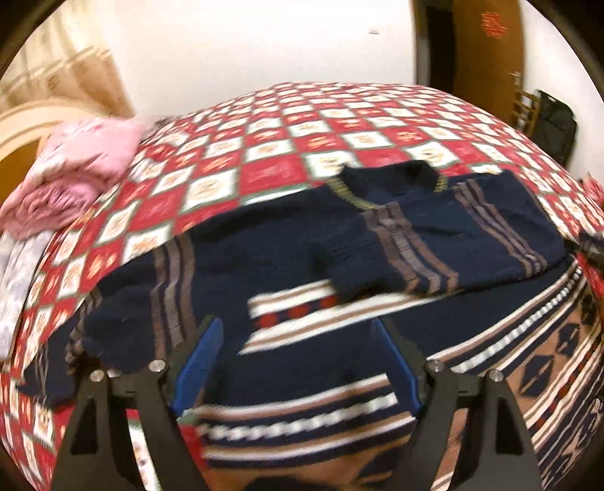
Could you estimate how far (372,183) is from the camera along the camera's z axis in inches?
10.43

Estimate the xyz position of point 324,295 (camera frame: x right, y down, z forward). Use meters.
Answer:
(0.023, 0.030, 0.180)

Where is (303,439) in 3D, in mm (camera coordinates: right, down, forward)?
(5, 114, 112)

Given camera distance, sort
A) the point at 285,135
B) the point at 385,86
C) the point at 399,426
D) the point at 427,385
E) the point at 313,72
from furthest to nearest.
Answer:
the point at 313,72
the point at 385,86
the point at 285,135
the point at 399,426
the point at 427,385

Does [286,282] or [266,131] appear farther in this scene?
[266,131]

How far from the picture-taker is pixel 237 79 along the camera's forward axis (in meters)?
1.294

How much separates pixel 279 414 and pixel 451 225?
0.246 metres

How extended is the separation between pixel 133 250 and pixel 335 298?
27.6cm

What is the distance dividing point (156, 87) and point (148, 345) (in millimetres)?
1730

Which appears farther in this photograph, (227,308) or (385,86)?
(385,86)

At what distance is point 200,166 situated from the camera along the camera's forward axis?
0.391 m

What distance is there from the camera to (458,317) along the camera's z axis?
0.152m

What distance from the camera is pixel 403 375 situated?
0.070m

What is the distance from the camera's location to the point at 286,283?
19.3 centimetres

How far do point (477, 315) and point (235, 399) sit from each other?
0.204m

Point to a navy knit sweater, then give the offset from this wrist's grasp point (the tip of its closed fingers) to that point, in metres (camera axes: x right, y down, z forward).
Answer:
(287, 249), offset (-0.007, -0.042, 0.086)

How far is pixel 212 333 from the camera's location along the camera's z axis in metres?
0.096

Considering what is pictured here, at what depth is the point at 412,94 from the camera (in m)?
0.702
